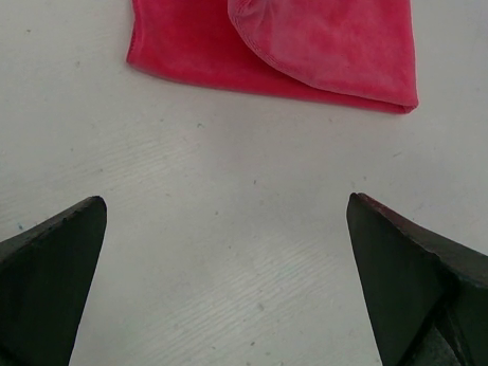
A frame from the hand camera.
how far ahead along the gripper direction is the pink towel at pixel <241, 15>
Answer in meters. It's 0.191 meters.
